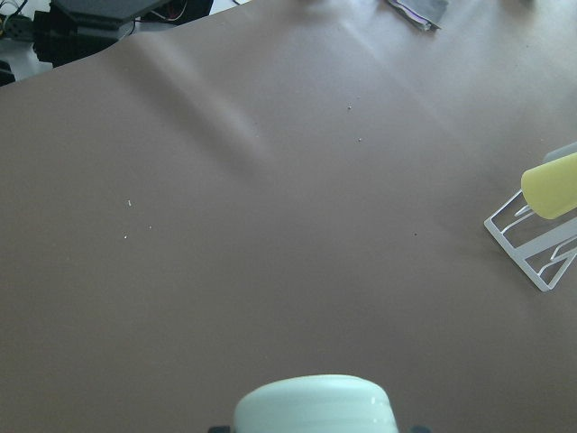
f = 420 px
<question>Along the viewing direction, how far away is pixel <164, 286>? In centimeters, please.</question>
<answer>Around 44.6 cm.</answer>
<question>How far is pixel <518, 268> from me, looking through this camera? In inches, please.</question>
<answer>24.4 in or so.</answer>
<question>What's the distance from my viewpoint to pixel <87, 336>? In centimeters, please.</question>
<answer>I'd say 40.2 cm.</answer>
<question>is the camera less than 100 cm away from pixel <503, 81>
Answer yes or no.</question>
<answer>Yes.</answer>
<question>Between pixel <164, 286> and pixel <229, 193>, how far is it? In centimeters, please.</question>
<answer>Around 14.1 cm.</answer>
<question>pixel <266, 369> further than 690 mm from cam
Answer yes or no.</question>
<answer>No.</answer>
